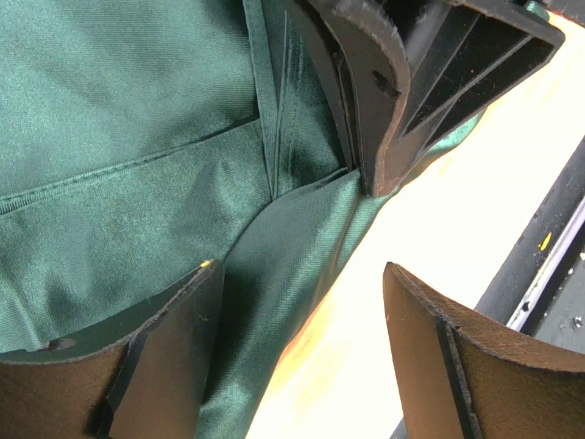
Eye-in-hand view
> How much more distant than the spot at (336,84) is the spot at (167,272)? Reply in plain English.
Along the optical axis, the spot at (167,272) is offset behind the spot at (336,84) by 41 millimetres.
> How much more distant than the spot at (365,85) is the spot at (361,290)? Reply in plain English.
Along the optical axis, the spot at (361,290) is offset behind the spot at (365,85) by 79 millimetres.
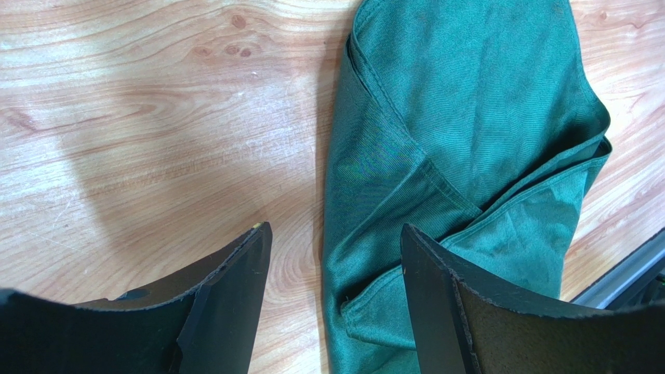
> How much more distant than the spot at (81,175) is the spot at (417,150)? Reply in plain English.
Along the optical axis, the spot at (417,150) is offset behind the spot at (81,175) by 69 millimetres.
